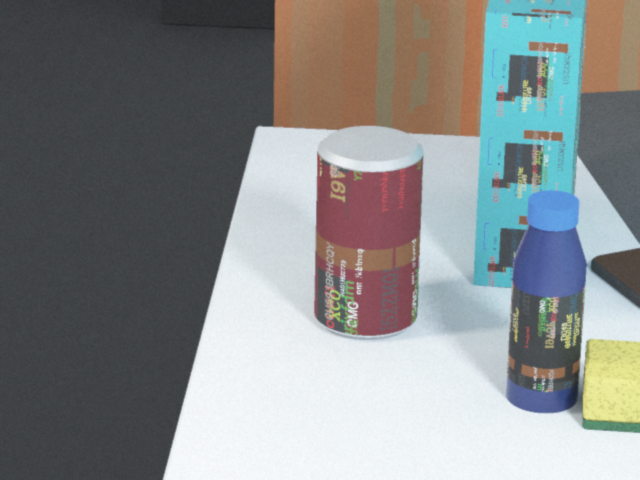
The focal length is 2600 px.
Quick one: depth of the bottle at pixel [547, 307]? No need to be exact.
1.5 m.
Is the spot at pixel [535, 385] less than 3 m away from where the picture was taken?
Yes.
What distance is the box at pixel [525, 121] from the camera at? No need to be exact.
1.7 m.
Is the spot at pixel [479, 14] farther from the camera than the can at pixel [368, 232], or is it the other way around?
The spot at pixel [479, 14].
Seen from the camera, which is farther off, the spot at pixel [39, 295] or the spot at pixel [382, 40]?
The spot at pixel [39, 295].
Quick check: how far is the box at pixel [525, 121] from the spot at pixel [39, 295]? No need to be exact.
1.8 m.
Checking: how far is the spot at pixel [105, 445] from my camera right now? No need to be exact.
3.0 m.
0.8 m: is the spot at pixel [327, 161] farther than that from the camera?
Yes.
